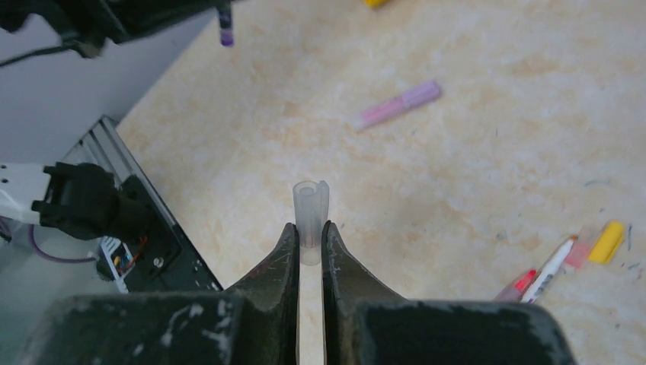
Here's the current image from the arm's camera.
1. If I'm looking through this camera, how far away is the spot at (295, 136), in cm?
47.4 cm
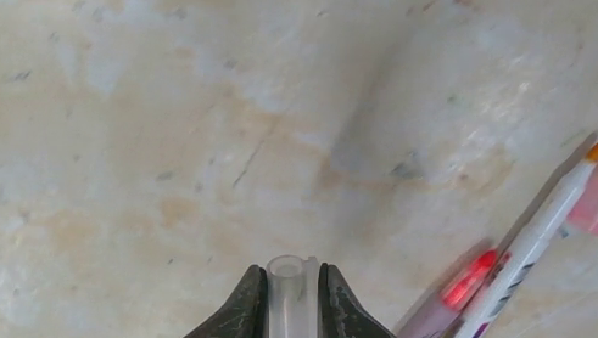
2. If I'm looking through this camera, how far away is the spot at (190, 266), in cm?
20.8 cm
